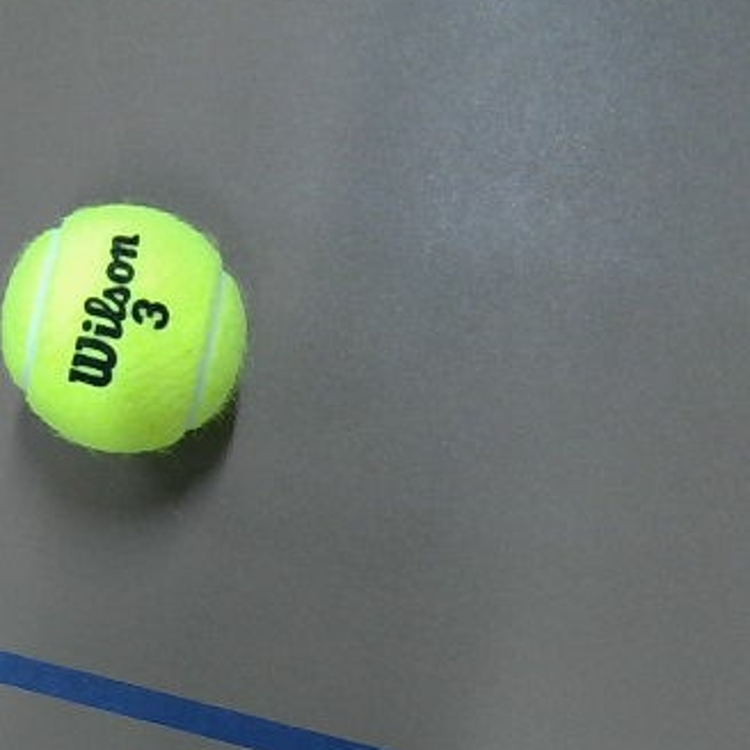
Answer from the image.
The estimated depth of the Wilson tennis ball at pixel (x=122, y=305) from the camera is 10.7 inches.
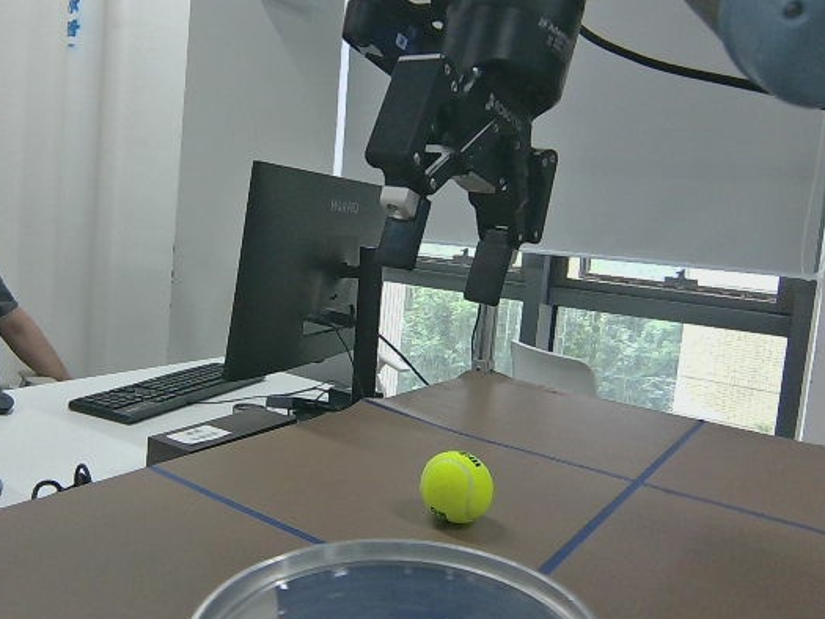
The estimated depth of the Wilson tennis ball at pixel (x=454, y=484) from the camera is 26.6 inches.
